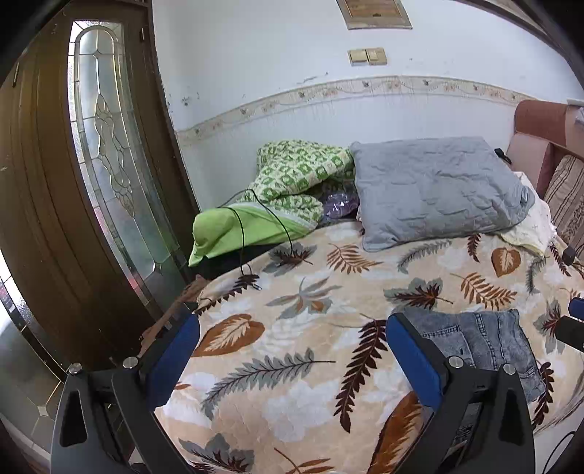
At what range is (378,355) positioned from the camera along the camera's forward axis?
326 millimetres

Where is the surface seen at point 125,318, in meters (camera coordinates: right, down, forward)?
(-0.658, 0.270, 0.683)

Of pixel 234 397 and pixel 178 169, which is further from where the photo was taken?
pixel 178 169

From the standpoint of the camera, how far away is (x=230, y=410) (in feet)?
0.941

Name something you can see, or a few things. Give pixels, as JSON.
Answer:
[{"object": "pants", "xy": [485, 346]}]

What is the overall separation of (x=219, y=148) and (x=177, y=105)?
0.406 m

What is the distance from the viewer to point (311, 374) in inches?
12.78

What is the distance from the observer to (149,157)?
0.846 m

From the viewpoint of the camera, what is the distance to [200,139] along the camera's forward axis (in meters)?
1.063

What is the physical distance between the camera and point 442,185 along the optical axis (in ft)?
1.797

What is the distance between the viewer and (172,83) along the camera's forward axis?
0.880m

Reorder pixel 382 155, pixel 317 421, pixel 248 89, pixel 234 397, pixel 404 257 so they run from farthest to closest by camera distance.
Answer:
pixel 248 89, pixel 382 155, pixel 404 257, pixel 234 397, pixel 317 421

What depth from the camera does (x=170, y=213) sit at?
1000mm

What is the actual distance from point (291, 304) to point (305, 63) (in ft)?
3.377

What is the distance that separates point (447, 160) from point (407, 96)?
0.439 m

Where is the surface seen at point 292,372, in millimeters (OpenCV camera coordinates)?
(3, 204, 336)

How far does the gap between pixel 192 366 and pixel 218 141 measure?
3.551ft

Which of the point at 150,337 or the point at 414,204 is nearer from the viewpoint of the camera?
the point at 150,337
